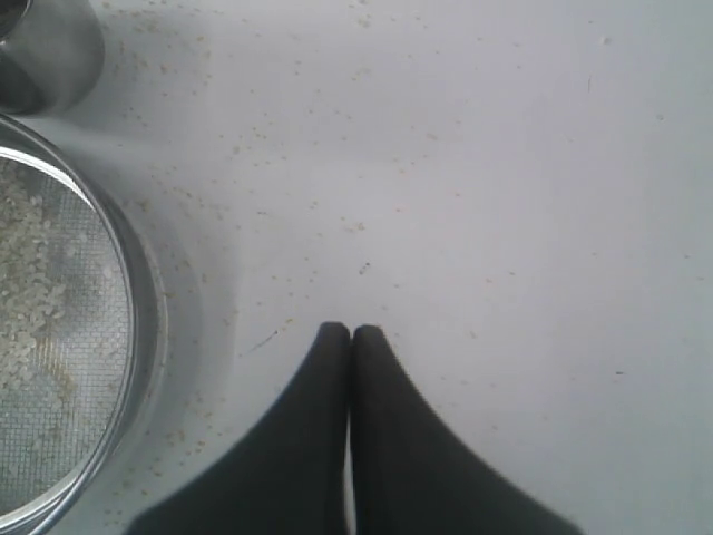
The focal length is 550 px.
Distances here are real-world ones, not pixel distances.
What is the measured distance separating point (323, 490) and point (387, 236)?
23.9cm

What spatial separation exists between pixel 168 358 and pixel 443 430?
9.32 inches

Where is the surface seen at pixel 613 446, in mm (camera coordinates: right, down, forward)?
(132, 102, 283)

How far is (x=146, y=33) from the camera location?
0.316 metres

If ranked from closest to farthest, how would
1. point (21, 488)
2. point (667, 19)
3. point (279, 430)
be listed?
point (279, 430)
point (21, 488)
point (667, 19)

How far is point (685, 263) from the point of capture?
29.9cm

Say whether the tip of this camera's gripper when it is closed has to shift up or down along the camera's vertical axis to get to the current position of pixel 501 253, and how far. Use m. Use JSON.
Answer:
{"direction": "up", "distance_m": 0.028}

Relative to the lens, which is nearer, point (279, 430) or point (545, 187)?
point (279, 430)

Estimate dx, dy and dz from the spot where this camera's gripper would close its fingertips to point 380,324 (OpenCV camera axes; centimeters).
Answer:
(1.4, 1.0, 17.1)

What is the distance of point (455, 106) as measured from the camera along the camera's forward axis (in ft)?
1.024

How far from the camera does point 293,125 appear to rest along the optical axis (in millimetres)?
309

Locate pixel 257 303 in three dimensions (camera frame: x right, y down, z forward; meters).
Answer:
(-0.052, 0.030, 0.292)

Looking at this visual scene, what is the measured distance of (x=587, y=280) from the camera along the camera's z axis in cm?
29.7

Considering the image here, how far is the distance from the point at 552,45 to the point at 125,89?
24.4cm

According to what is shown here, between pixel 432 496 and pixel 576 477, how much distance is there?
257 millimetres

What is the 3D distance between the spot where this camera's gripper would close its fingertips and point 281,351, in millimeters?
174

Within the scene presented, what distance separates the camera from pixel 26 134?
262 millimetres

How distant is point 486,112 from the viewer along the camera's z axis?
1.023 ft

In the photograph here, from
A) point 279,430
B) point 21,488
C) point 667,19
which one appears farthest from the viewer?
point 667,19

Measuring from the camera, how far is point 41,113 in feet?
0.966

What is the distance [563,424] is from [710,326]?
0.313ft

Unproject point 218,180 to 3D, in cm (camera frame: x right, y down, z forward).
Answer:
(-7.5, -3.7, 30.3)

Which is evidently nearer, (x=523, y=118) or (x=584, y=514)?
(x=584, y=514)

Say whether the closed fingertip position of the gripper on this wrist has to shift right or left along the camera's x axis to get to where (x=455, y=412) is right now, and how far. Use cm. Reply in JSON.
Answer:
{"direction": "right", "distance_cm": 5.2}

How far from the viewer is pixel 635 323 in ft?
0.963

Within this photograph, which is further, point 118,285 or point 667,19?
point 667,19

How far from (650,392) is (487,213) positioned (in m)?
0.125
